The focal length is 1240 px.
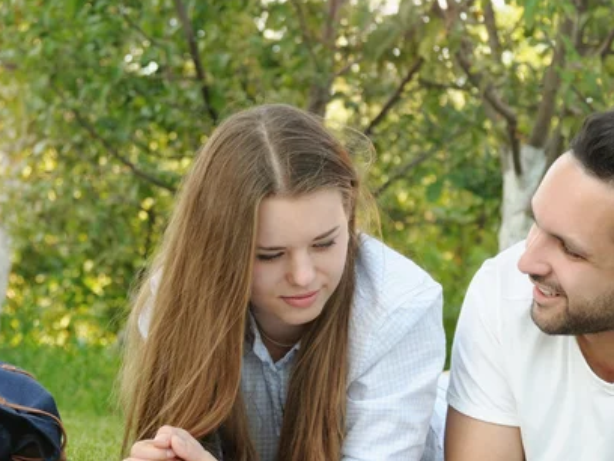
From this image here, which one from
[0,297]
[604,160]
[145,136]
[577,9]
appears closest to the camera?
[604,160]

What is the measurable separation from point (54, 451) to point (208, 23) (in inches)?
164

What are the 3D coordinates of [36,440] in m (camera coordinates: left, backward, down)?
(0.73, -3.33, 0.57)

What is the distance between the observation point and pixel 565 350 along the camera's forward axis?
10.6 ft

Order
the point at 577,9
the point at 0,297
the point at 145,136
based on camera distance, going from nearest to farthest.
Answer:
the point at 577,9 < the point at 145,136 < the point at 0,297

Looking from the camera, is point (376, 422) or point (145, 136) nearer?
point (376, 422)

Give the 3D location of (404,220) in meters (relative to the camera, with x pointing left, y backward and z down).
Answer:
(-0.69, -8.72, -0.07)

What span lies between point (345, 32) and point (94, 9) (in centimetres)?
142

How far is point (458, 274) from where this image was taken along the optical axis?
9.15m

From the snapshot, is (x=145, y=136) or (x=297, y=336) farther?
(x=145, y=136)

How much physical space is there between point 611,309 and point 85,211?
596 centimetres

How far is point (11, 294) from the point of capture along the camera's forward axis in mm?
18232

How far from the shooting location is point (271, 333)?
11.2ft

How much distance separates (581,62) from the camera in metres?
5.58

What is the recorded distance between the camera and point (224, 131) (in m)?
3.28

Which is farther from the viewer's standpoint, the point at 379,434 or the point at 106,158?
the point at 106,158

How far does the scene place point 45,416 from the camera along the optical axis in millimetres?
3376

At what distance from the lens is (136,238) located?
911cm

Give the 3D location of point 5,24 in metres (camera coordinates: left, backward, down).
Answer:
(1.91, -7.85, -1.30)

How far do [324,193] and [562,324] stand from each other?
0.67m

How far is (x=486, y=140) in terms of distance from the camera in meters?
7.35

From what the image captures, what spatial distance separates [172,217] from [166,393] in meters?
0.48

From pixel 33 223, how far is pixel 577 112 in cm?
463
